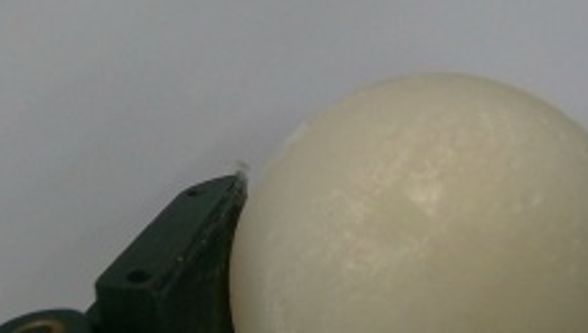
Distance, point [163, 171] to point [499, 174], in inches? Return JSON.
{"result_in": 3.7}
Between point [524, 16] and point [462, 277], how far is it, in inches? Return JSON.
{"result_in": 4.3}
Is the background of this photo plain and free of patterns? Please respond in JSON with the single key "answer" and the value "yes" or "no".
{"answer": "yes"}
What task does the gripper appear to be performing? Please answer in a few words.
Grasping or touching a pale, rounded object
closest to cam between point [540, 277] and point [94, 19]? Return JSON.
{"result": "point [540, 277]"}
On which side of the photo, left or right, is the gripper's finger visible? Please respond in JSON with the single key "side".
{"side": "left"}
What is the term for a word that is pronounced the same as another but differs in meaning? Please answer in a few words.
A homophone
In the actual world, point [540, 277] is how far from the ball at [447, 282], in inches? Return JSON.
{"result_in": 0.5}
